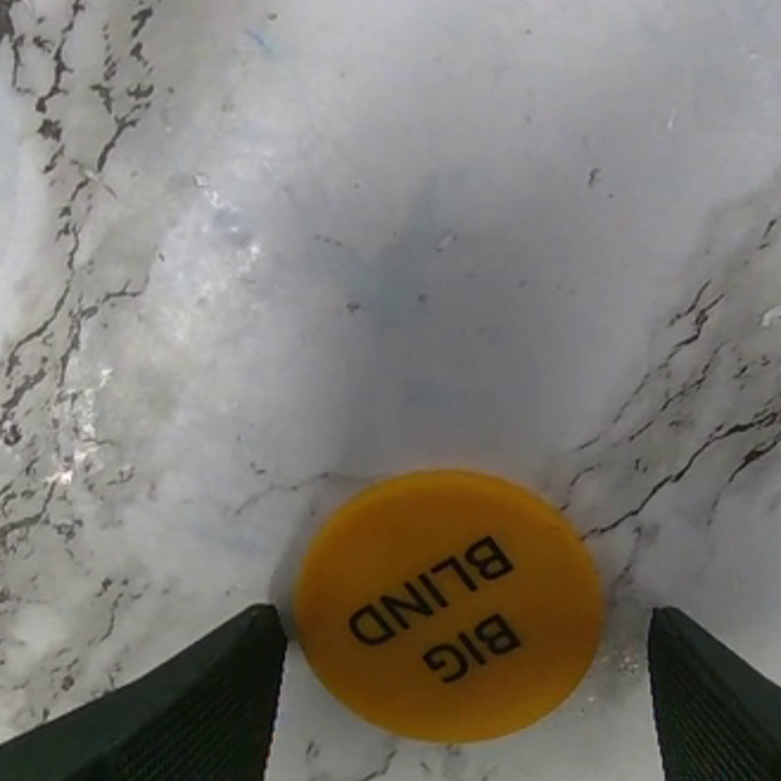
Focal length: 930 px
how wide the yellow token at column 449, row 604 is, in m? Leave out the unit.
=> 0.049
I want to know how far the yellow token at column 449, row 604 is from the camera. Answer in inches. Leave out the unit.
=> 5.7
